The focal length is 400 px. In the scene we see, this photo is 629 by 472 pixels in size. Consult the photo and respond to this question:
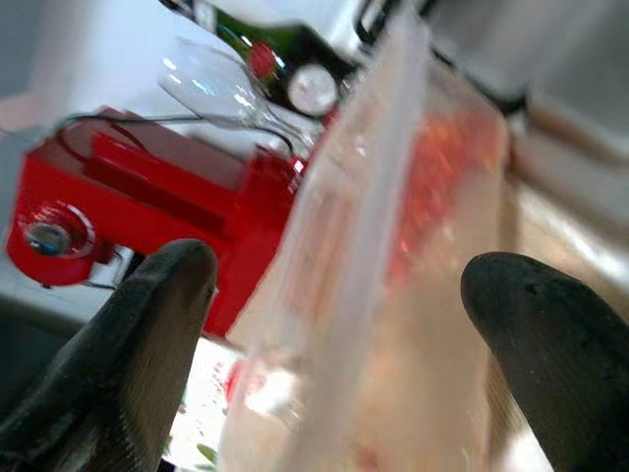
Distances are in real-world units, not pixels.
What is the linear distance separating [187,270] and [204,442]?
0.605ft

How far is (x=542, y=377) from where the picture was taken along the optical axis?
0.071 metres

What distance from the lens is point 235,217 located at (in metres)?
0.449

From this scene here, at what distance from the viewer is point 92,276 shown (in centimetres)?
48.1

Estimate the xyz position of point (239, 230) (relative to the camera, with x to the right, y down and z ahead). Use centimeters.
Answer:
(-8.3, 0.0, 44.6)

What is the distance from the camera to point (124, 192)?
0.434 m

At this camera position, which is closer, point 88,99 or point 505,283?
point 505,283

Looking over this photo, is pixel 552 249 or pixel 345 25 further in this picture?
pixel 345 25

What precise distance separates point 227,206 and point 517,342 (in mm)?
426

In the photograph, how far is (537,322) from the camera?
0.233 feet

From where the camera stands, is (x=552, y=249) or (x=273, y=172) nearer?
(x=552, y=249)

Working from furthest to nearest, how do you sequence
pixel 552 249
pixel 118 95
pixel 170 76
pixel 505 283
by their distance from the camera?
pixel 118 95 → pixel 170 76 → pixel 552 249 → pixel 505 283

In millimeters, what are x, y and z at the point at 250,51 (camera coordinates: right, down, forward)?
(-73, -206, 457)

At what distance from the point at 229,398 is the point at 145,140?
0.366 meters

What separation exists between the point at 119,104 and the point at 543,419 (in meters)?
0.637

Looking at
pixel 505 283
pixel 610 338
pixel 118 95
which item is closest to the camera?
pixel 610 338

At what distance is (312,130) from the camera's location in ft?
1.621

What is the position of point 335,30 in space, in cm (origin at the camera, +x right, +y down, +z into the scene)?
(3.0, -26.7, 53.0)

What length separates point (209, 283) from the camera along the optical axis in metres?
0.097

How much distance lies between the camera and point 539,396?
0.073 meters

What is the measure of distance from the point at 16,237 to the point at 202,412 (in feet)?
1.179

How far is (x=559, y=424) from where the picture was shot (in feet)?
0.222

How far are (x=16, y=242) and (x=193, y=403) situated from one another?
1.168 ft
